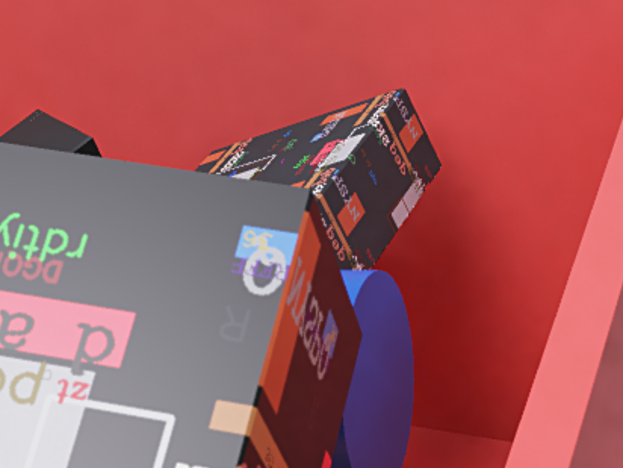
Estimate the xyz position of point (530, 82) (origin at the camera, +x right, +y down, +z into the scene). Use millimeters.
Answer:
(65, -45, 581)

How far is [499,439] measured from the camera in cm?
65.1

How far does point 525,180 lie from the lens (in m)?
0.60

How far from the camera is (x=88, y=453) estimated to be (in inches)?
14.46

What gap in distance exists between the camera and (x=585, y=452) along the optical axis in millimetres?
396

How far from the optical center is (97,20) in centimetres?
61.4

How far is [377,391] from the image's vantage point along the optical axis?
47.0cm

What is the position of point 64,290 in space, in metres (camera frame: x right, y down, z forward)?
(-0.048, 0.011, 0.383)

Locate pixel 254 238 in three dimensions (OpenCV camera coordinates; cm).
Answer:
(-1.1, 0.1, 38.1)

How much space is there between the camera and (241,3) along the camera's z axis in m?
0.60

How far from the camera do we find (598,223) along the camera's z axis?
0.44 m

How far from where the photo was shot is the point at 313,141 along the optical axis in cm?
56.6
